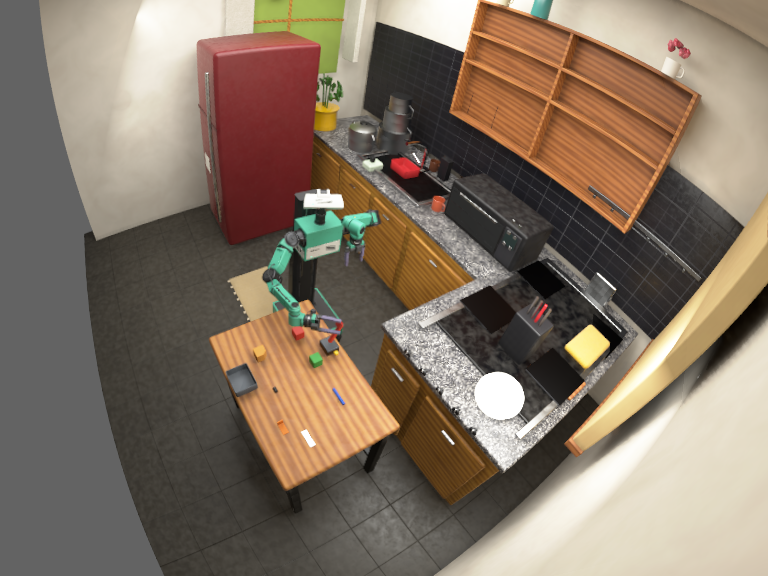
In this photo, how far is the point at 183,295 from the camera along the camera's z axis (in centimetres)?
308.9

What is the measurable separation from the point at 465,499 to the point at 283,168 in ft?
10.113

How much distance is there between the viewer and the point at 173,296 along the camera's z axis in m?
3.061

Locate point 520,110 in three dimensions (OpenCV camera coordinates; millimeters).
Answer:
(1029, -1338, 2595)

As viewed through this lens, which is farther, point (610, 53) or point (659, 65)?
point (610, 53)

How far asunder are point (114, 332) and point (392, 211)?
253.7 cm

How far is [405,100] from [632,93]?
1923 millimetres

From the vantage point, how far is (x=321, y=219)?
86.37 inches

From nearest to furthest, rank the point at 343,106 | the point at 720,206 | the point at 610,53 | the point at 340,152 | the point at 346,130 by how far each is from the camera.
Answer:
the point at 720,206
the point at 610,53
the point at 340,152
the point at 346,130
the point at 343,106

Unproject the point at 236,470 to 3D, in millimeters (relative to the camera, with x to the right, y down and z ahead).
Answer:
(-952, 1178, 2193)

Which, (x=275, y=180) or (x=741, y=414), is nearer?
(x=741, y=414)

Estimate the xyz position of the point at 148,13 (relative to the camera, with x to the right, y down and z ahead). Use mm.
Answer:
(-1984, -2313, 2266)

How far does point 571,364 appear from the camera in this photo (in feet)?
6.733

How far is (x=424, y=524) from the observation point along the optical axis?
2.142 meters

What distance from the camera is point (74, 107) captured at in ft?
7.813

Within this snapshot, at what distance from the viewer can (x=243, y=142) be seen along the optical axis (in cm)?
291.8

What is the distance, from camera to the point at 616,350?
2.201 metres

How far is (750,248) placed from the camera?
0.934 meters

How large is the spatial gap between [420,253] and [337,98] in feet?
5.928

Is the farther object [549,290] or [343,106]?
[343,106]

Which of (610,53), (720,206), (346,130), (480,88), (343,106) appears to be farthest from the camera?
(343,106)

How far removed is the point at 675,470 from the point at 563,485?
1.212 meters

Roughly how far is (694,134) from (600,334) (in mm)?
1416
